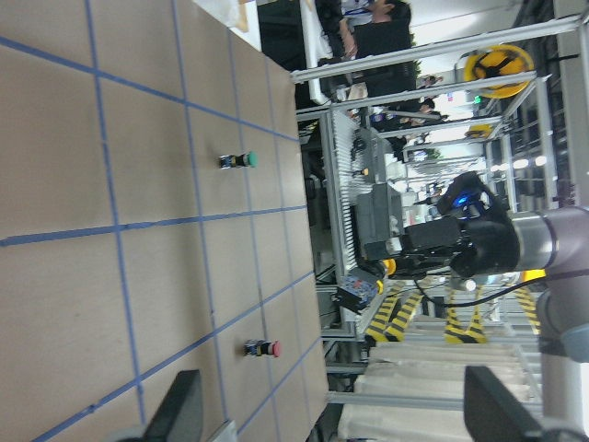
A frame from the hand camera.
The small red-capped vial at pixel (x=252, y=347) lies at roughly 1017 millimetres from the camera.
